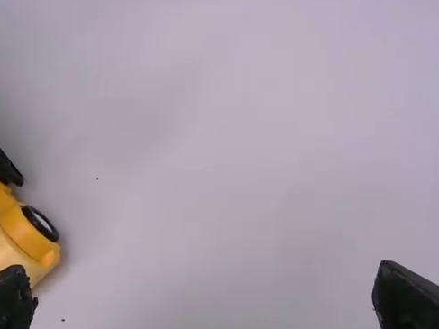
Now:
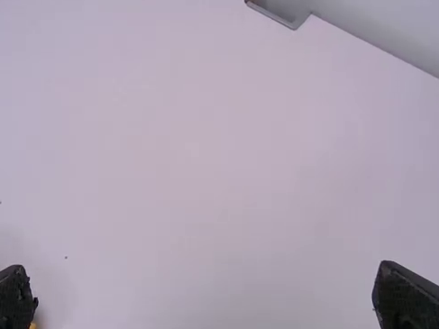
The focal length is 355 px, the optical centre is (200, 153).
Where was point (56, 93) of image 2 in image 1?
[99, 4]
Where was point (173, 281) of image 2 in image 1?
[216, 216]
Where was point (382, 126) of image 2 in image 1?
out of view
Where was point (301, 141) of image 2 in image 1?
[368, 85]
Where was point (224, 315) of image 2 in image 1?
[269, 259]
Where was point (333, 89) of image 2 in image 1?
[409, 34]
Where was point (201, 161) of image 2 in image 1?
[255, 94]
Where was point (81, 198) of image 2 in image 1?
[120, 118]
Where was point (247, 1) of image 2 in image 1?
out of view
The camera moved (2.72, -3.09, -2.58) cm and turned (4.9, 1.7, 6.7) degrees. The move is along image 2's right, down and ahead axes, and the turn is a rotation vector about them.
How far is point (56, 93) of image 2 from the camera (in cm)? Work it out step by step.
Same point in image 1: (99, 4)
Lens distortion: small
Without the rotation = (99, 4) rotated by (-4.9, -1.7, -6.7) degrees = (76, 50)
Parallax in y = 50 - 93 = -43 px
Pixels from centre = 50 - 153 = -103 px
Depth = (focal length · move down - pixels from centre · move ahead) / parallax = (355 · (-3.09) - (-103) · (-2.58)) / (-43) = (-1096.95 - 265.74) / (-43) = -1362.69 / (-43) = 31.7 cm
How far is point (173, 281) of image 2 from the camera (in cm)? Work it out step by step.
Same point in image 1: (216, 216)
Lens distortion: small
Without the rotation = (216, 216) rotated by (-4.9, -1.7, -6.7) degrees = (215, 246)
Parallax in x = 215 - 173 = 42 px
Pixels from centre = 215 - 200 = 15 px
Depth = (focal length · move right - pixels from centre · move ahead) / parallax = (355 · 2.72 - 15 · (-2.58)) / 42 = (965.6 - (-38.7)) / 42 = 1004.3 / 42 = 23.9 cm
